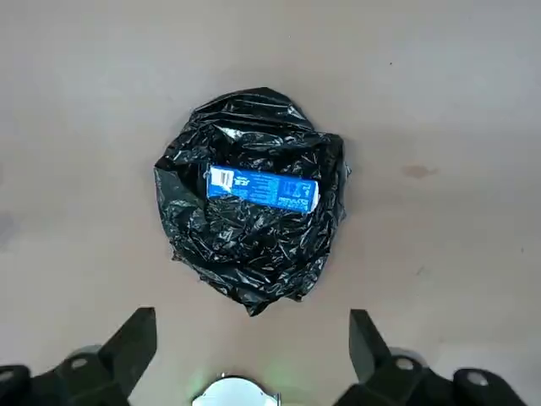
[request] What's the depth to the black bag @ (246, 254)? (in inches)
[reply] 24.8
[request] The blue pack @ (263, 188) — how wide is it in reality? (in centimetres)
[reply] 5.3
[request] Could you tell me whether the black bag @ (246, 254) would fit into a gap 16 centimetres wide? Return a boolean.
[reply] False
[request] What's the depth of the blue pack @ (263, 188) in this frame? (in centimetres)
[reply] 53.6
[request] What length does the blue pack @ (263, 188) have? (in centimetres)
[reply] 18.9
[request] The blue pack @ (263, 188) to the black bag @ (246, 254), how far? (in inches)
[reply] 6.2
